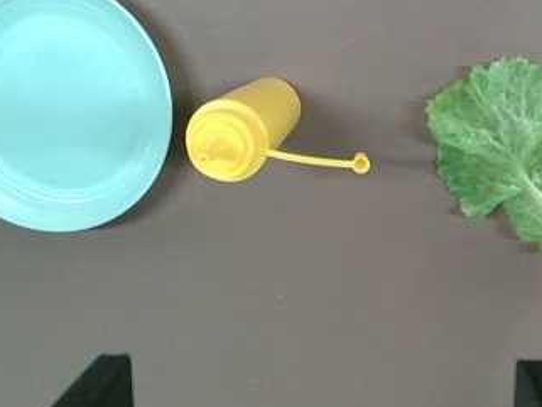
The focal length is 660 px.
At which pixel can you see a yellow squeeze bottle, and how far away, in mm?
[245,132], 366 mm

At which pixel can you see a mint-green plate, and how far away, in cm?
(44, 102), 54.1 cm

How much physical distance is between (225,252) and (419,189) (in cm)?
16.7

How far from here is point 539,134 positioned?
0.456 m

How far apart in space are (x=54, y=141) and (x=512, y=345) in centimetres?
40.5

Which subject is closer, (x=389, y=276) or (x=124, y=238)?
(x=389, y=276)

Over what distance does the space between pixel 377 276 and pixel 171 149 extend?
0.194 meters

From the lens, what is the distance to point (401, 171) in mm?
504

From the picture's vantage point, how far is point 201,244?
556 mm

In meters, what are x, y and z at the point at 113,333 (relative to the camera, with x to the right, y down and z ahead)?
(-0.131, 0.109, 0.596)

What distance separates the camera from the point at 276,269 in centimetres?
54.9

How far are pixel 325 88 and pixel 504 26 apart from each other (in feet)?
0.469

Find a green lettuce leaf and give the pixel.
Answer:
(512, 152)

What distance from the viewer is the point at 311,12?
0.482 meters

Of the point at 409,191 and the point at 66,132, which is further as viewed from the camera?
the point at 66,132

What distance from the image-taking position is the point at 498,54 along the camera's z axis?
0.462 meters

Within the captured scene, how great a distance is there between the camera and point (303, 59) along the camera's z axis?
49.4 cm

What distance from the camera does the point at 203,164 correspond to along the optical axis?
37.3cm

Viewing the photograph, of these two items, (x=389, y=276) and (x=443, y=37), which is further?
(x=389, y=276)

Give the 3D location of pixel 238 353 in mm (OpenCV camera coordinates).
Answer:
(-25, 126, 578)
